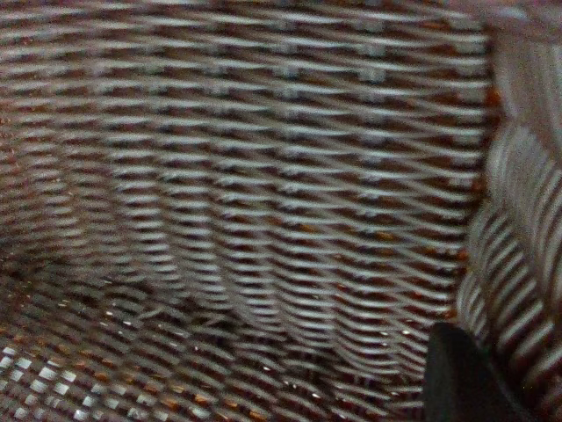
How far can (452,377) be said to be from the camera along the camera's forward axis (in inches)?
3.87

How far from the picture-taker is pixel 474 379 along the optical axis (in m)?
0.098

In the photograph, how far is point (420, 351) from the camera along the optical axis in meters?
0.203
